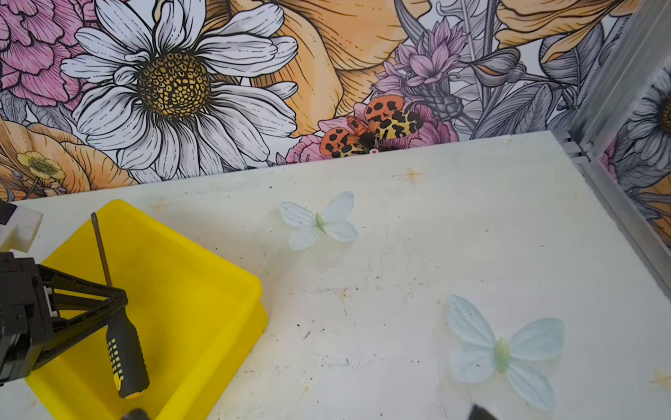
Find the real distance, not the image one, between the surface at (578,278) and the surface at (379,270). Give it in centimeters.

20.3 cm

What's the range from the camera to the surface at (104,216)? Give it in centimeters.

35.6 cm

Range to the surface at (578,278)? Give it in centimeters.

35.0 cm

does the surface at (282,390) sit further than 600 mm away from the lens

no

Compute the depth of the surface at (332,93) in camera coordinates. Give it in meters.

0.449 m

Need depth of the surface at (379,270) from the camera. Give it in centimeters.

37.0 cm

